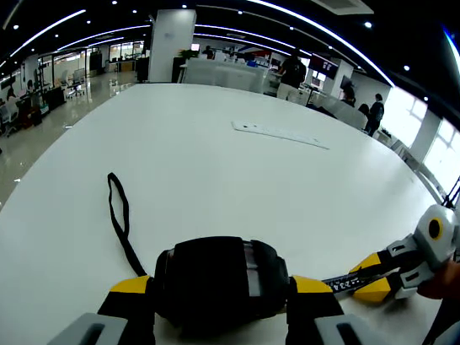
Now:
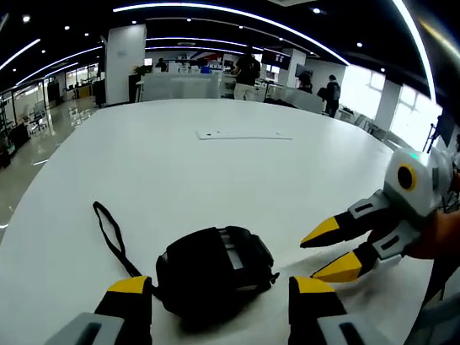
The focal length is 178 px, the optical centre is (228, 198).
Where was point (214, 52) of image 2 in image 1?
[262, 49]
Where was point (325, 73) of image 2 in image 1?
[371, 91]
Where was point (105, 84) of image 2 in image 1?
[149, 62]
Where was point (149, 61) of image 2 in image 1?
[196, 46]
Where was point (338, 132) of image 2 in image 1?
[373, 152]
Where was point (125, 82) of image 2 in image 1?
[169, 63]
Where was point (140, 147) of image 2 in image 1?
[171, 127]
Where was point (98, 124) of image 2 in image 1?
[133, 97]
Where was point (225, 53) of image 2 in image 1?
[273, 52]
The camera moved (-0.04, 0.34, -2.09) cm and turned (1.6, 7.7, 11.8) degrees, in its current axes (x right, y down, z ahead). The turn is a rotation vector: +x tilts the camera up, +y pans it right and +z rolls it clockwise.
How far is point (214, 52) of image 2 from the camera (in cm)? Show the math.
Same point in image 1: (262, 49)
Lens distortion: too large to triangulate
Estimated depth ≈ 478.5 cm
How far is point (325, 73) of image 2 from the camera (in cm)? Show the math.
Same point in image 1: (371, 91)
Lens distortion: too large to triangulate
Estimated depth ≈ 456.8 cm
